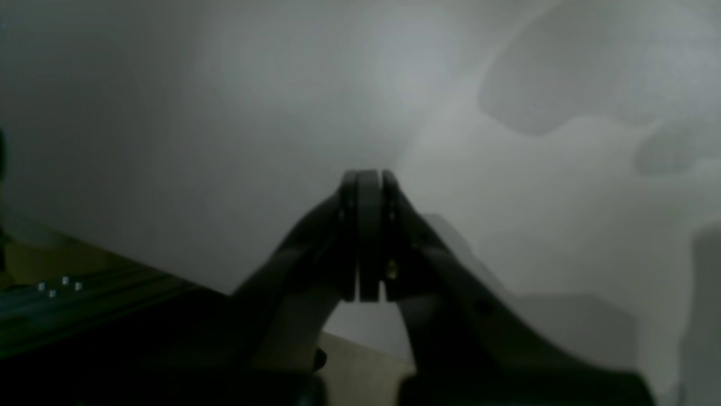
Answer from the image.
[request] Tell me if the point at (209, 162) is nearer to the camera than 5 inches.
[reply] nope
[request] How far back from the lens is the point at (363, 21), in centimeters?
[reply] about 16.3 centimeters
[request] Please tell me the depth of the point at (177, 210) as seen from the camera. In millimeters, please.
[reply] about 211 millimeters
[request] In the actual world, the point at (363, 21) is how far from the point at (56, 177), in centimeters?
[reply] about 28.1 centimeters
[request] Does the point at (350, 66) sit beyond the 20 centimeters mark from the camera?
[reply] nope
